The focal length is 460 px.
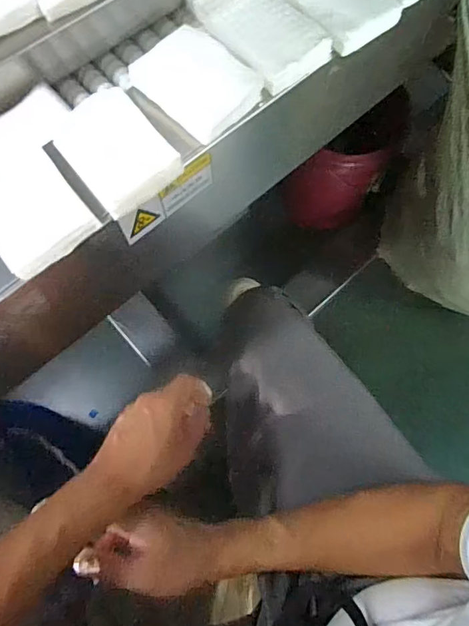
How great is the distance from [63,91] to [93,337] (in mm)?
667

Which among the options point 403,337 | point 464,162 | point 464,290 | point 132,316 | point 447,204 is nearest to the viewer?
point 464,162

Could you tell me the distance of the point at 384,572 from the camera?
0.439 meters

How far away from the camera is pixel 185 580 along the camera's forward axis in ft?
1.364

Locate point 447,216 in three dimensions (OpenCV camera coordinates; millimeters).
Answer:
(396, -179, 853)

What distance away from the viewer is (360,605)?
0.433 m

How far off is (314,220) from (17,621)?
107.4 centimetres

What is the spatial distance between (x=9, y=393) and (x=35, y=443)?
0.109 meters

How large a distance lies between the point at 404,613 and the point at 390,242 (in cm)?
91.7

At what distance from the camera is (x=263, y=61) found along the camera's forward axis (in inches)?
16.05

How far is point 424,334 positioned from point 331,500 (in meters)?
1.065

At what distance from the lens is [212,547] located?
43.4 cm

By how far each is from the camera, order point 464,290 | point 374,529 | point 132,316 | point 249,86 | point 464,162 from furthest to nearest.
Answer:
point 132,316
point 464,290
point 464,162
point 374,529
point 249,86

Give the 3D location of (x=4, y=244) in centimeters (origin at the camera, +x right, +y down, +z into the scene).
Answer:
(-17.5, -5.2, 35.7)

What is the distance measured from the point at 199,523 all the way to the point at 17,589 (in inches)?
6.35

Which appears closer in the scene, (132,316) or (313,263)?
(132,316)

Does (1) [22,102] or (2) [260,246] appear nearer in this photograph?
(1) [22,102]

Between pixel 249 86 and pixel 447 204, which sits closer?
pixel 249 86

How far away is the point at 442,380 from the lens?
1381mm

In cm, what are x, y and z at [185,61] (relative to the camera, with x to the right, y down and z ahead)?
(-4.4, -22.5, 41.7)

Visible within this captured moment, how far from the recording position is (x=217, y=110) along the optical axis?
0.406 meters

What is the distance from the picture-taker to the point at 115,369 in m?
1.139

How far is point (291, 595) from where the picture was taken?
47.0 cm
